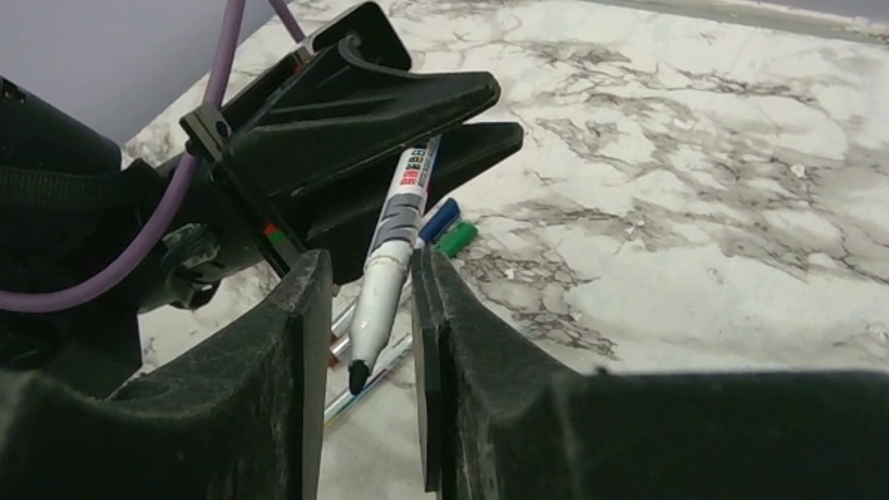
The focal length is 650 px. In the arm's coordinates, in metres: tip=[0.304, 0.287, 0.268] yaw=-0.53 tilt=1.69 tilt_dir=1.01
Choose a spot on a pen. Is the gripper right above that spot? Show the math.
Pen: at (391, 249)
Spot straight below the gripper: below the image
Offset right in the image ≈ 0.007 m
Offset up in the image ≈ -0.006 m (measured in the arm's xy plane; from this camera angle, the point appears above the landing spot)
Image right, in the arm's axes = (cos(yaw), sin(yaw)) = (cos(-0.53), sin(-0.53)) = (0.863, -0.506)
Image up, in the arm's axes = (-sin(yaw), cos(yaw)) = (0.506, 0.863)
Move = offset right × image right + offset up × image up = 0.007 × (0.863, -0.506) + (-0.006) × (0.506, 0.863) = (0.003, -0.009) m
Target = tip + move = (0.304, 0.287) + (0.003, -0.009) = (0.307, 0.278) m
Distance to move = √(0.003² + (-0.009)²) = 0.009 m
Lined up (within 0.02 m)? 0.009 < 0.02, so yes
